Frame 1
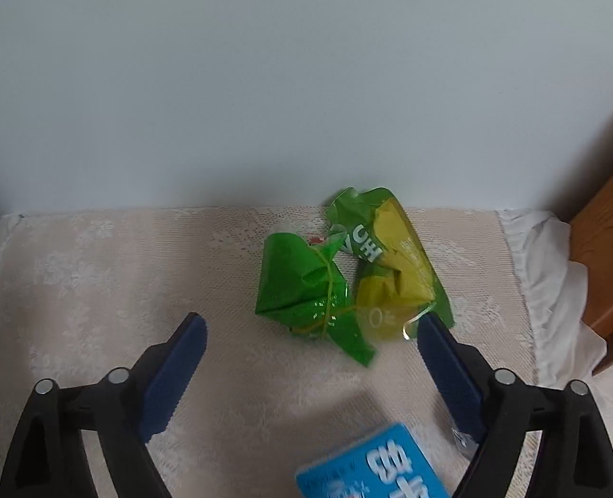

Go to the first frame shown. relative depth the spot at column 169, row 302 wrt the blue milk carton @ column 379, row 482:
8.8 centimeters
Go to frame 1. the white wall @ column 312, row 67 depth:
14.2 centimeters
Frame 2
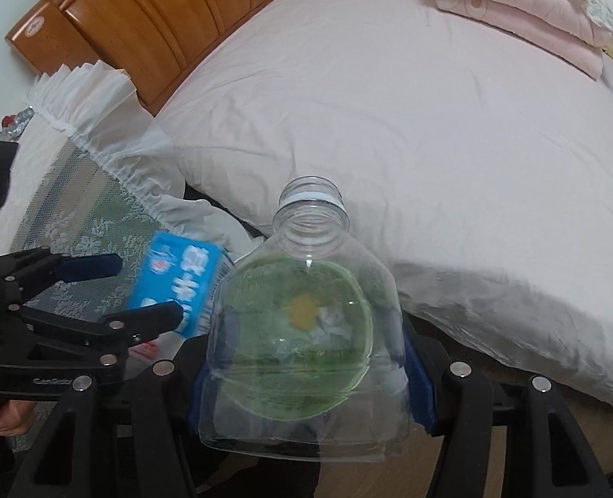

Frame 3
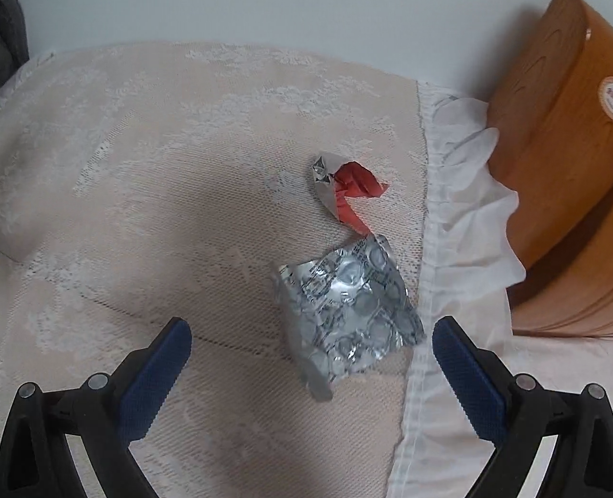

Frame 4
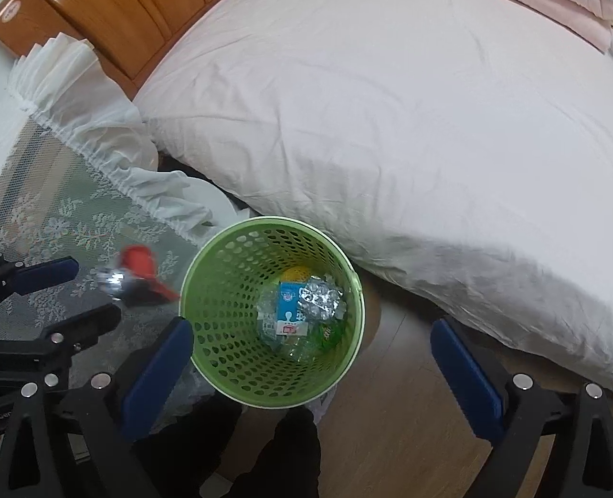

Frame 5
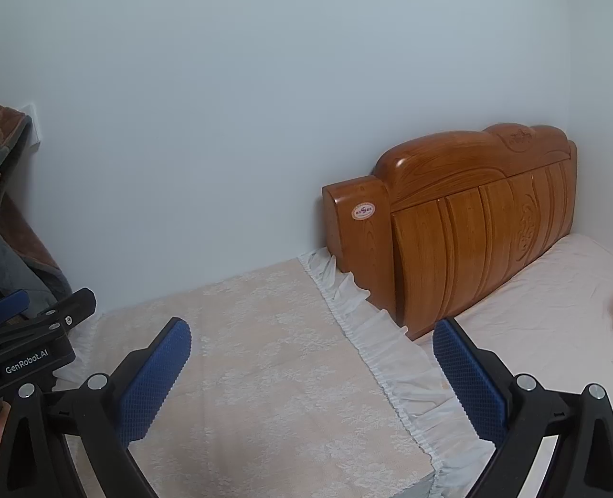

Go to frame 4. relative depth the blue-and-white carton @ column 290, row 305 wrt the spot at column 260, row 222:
16.4 centimeters
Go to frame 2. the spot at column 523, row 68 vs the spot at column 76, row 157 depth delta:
28.7 centimeters
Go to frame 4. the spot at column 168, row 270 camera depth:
42.9 centimeters
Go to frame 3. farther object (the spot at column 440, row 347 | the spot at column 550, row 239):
the spot at column 550, row 239
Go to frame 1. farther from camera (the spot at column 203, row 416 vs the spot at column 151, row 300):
the spot at column 151, row 300
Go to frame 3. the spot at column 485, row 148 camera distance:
21.9 centimeters
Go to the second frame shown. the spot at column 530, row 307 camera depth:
38.7 centimeters
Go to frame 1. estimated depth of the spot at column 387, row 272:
17.8 centimeters
